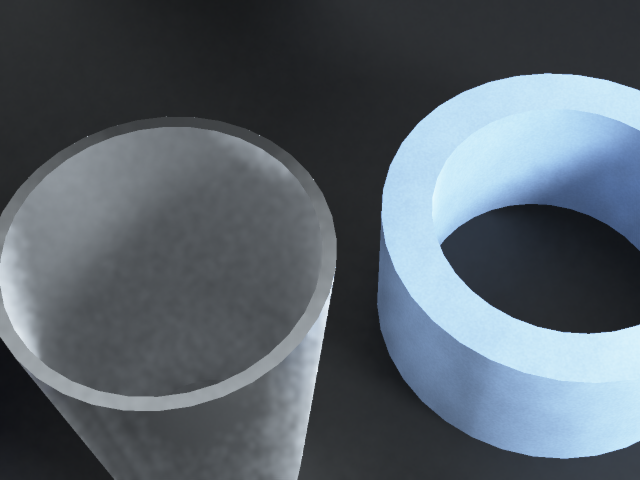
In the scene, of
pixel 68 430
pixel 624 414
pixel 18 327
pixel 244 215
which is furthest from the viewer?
pixel 68 430

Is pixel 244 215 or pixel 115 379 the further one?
pixel 115 379

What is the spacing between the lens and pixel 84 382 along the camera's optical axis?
277 millimetres

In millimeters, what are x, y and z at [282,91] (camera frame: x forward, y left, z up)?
(396, 13, 53)

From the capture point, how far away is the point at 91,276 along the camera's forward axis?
270 mm

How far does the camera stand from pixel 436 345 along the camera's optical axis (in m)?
0.295

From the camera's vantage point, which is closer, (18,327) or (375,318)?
(18,327)

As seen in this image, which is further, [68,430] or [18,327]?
[68,430]

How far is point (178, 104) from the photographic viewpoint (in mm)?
394

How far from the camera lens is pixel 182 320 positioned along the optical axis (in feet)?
0.996

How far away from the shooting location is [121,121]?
39.0 centimetres

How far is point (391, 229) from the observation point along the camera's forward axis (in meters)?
0.304

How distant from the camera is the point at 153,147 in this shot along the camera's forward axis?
25.2cm

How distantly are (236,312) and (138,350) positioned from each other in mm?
29

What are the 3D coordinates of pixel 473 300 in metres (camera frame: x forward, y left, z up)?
(0.290, -0.040, -0.016)

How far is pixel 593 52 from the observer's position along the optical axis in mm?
404

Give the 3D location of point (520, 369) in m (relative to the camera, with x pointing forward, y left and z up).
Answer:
(0.279, -0.051, -0.033)

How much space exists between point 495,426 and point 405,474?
0.029m

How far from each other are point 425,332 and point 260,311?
1.76 inches

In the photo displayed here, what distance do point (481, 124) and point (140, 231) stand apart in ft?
0.361

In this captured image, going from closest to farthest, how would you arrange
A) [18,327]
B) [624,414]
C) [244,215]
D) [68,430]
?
1. [18,327]
2. [244,215]
3. [624,414]
4. [68,430]

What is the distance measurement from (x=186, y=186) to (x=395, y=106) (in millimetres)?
145

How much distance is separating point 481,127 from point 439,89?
7.5 centimetres
